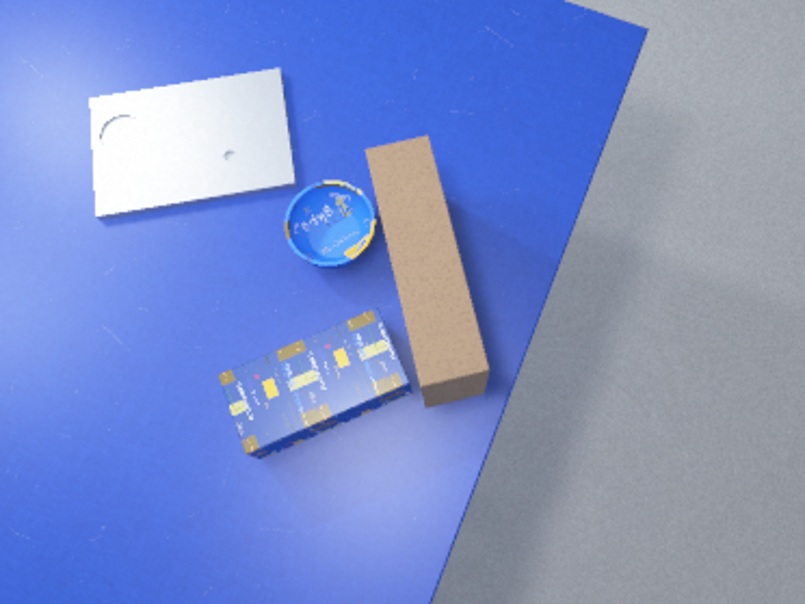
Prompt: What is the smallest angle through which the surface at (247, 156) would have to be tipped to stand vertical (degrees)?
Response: Approximately 89°.

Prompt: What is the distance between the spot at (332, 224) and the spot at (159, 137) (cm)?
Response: Approximately 19 cm.

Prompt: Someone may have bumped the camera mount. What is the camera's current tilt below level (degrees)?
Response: Approximately 75°.

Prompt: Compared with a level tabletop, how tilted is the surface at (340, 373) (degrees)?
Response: Approximately 0°.

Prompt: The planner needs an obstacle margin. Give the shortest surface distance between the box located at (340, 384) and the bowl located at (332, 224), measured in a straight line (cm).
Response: Approximately 5 cm.

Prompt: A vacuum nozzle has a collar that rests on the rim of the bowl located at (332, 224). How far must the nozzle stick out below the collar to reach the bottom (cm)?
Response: Approximately 3 cm.

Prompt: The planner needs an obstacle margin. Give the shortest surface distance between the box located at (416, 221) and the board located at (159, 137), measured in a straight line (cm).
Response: Approximately 8 cm.

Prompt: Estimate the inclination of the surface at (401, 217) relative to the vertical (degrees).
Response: Approximately 90°.

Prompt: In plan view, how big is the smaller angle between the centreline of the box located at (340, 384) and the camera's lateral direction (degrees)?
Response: Approximately 23°.

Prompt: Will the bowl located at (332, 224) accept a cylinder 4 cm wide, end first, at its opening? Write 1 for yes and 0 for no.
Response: 1

